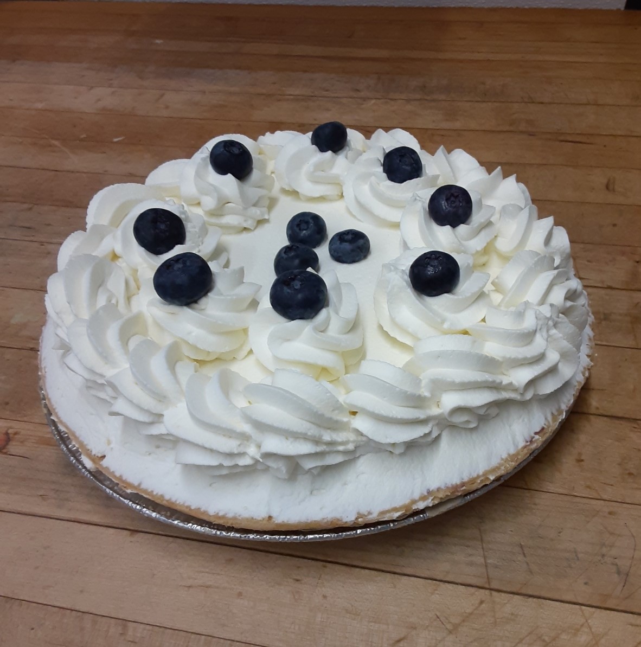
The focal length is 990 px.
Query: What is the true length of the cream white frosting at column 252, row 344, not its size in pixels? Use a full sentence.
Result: Judging from the image, the cream white frosting at column 252, row 344 is about 0.208 meters long.
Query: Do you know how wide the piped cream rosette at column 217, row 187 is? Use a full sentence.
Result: Edge to edge, the piped cream rosette at column 217, row 187 spans 0.042 meters.
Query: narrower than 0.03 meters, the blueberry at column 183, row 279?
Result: yep
